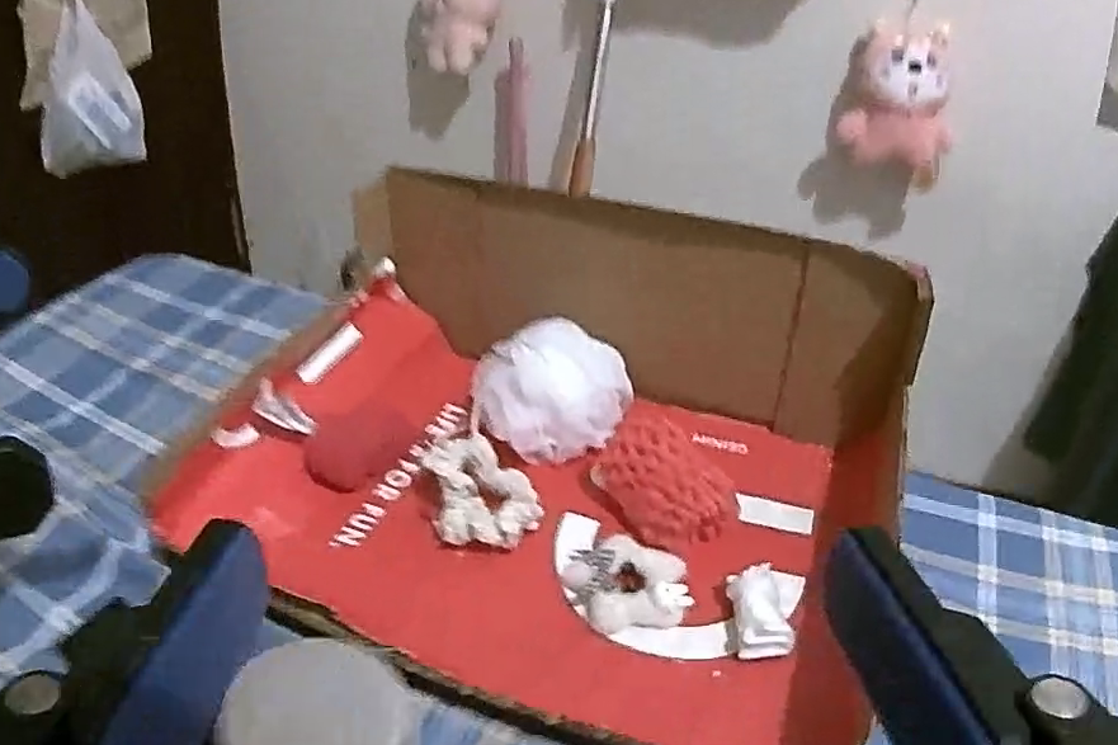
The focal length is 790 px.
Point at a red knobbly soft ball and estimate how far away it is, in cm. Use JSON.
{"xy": [665, 487], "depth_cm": 39.7}
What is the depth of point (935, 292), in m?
1.235
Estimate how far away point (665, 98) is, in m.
1.288
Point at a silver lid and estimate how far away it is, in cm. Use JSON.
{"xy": [320, 735], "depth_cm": 19.0}
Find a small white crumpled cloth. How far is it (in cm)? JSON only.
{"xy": [764, 611], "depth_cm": 34.7}
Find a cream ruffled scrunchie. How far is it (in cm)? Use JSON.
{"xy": [485, 507], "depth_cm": 43.0}
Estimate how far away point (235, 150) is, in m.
1.769
